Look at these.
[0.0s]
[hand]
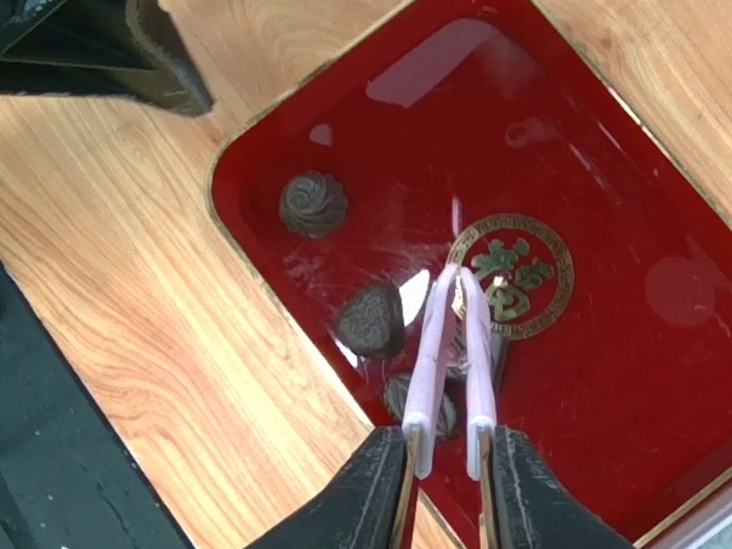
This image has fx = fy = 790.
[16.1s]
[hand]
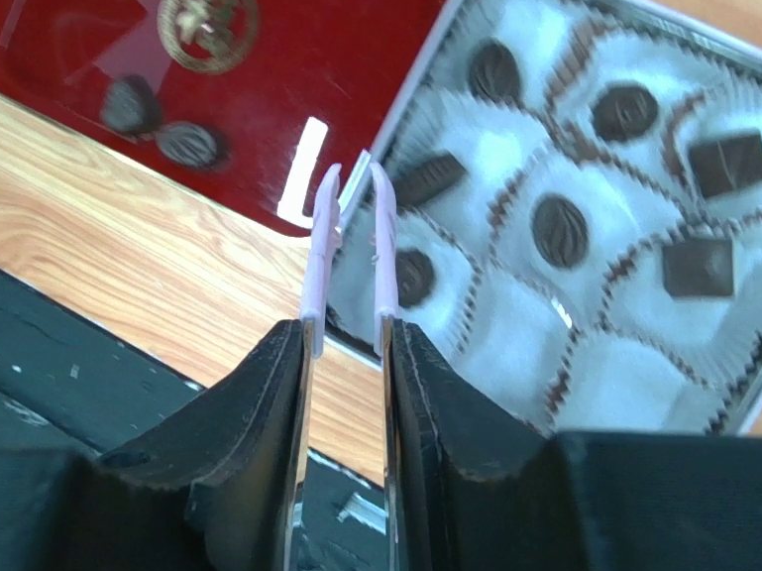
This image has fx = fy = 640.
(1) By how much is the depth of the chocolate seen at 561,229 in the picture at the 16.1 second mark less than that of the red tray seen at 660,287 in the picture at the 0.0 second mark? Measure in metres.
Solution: 0.044 meters
